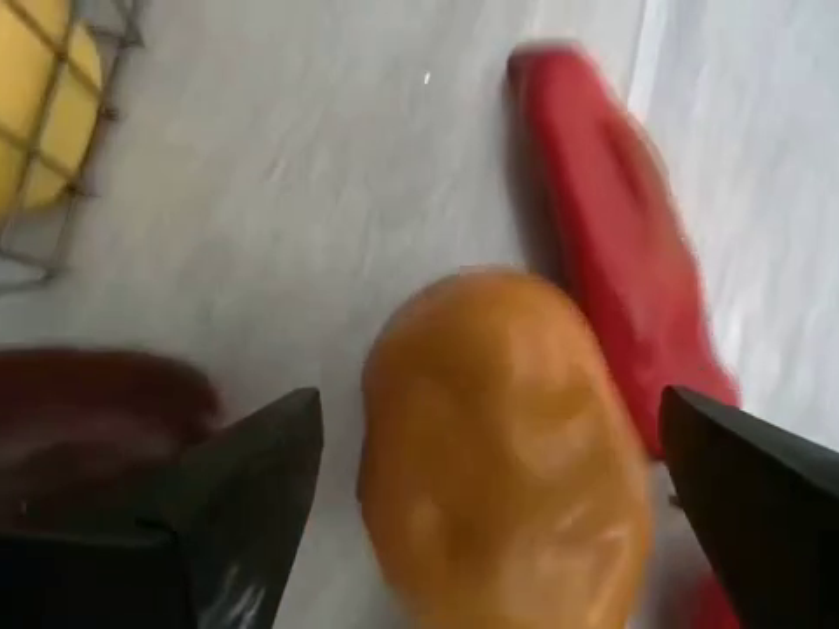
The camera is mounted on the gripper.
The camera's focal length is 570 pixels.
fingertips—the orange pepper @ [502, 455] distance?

I'd put it at 9 mm.

